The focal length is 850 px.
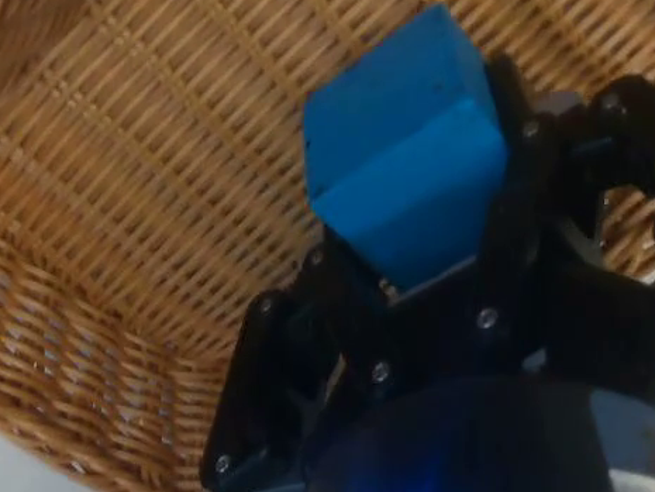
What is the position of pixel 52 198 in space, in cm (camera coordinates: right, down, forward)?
(-9.4, -1.6, 29.1)

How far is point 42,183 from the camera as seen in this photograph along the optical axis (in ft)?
0.944

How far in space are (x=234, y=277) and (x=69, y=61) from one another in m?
0.093

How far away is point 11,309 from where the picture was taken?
0.963 feet

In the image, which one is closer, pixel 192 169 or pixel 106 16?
pixel 106 16

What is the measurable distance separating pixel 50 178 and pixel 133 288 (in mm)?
51

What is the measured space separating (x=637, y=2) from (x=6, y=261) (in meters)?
0.222

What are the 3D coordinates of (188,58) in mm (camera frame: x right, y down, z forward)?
(-43, -58, 267)

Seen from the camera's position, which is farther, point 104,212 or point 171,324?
point 171,324

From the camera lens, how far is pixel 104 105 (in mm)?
273

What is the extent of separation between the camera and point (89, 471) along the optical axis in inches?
11.76

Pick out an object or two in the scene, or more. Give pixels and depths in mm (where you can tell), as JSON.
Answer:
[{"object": "blue block", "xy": [406, 158]}, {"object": "woven basket floor", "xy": [124, 181], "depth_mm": 288}]

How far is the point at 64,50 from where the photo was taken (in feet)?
0.866

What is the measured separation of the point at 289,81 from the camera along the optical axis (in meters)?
0.270

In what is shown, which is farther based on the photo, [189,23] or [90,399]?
[90,399]

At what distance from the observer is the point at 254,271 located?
0.308m

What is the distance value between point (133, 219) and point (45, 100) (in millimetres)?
49

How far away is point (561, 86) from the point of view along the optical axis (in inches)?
10.81
